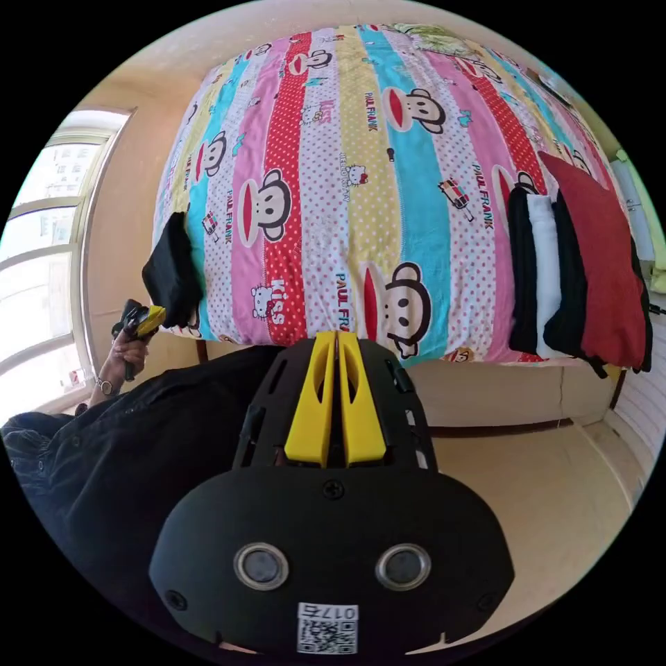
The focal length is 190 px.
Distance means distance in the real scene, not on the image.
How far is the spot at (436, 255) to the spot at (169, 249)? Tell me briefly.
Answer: Roughly 0.685 metres in a straight line.
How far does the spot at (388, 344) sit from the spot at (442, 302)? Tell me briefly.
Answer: The distance is about 0.135 metres.
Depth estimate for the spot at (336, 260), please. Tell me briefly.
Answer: I'd say 0.363 metres.
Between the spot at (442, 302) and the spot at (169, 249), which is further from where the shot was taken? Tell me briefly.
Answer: I think the spot at (169, 249).
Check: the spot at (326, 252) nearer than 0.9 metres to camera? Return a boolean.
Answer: True
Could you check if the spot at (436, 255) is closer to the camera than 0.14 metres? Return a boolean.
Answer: False
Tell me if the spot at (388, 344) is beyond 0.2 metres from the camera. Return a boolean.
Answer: True
